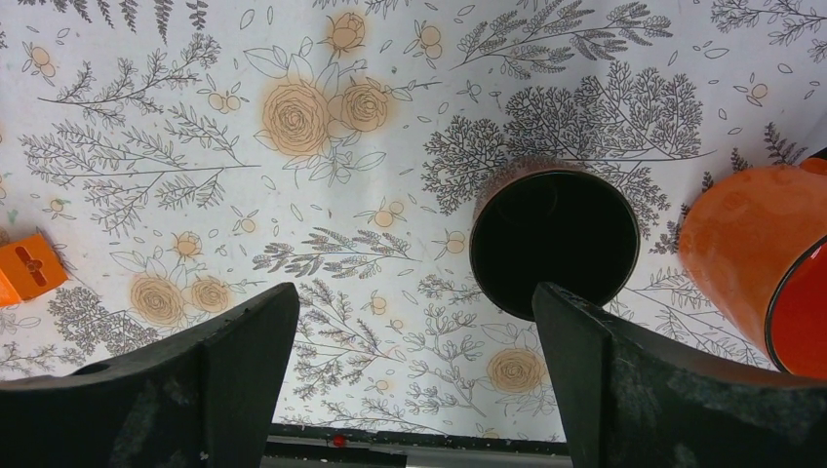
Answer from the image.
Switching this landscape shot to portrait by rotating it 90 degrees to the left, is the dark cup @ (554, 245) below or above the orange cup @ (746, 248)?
below
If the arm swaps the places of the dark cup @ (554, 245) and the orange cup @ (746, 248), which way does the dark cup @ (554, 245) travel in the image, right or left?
right
